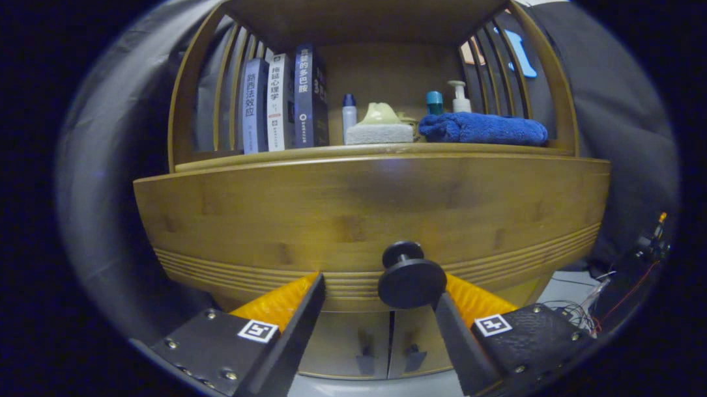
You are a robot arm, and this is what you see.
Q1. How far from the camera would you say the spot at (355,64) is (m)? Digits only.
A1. 0.473

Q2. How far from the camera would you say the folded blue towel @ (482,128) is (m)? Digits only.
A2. 0.220

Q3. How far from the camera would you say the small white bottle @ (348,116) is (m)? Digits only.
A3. 0.417

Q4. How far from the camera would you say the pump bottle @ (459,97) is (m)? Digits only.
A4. 0.406

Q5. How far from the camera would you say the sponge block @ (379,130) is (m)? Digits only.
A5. 0.197

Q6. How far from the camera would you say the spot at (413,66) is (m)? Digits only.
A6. 0.465

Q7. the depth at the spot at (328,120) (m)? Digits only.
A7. 0.498

